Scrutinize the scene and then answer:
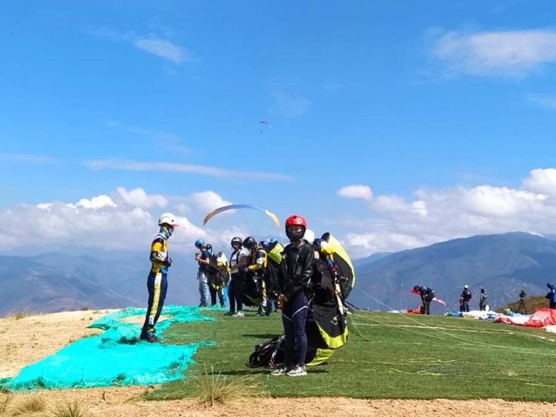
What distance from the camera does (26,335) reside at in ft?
49.9

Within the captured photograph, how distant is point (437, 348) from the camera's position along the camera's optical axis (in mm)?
12143

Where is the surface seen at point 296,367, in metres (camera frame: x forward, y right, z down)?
(8.59, 0.26, 2.16)

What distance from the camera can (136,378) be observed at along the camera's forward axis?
8413mm

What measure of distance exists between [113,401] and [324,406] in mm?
2445

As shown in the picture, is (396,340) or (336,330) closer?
(336,330)

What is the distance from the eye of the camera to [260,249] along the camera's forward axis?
16.8 metres

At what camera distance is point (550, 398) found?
24.7 feet

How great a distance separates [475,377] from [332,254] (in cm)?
276

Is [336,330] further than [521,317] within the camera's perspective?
No

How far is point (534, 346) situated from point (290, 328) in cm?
863

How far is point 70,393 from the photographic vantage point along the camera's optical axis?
8.05m

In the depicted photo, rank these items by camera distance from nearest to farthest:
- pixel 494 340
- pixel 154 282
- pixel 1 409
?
pixel 1 409, pixel 154 282, pixel 494 340

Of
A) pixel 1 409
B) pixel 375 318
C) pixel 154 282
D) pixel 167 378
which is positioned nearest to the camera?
pixel 1 409

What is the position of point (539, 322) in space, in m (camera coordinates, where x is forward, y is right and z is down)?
(21.04, 8.83, 3.88)

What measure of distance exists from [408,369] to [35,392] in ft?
16.8

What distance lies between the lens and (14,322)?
741 inches

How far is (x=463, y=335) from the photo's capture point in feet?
52.8

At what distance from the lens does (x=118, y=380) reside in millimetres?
8471

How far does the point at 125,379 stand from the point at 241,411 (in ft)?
7.88

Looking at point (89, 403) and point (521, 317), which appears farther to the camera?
point (521, 317)

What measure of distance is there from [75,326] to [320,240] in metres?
9.46

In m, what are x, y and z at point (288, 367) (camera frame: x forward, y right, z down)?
(8.68, 0.14, 2.19)
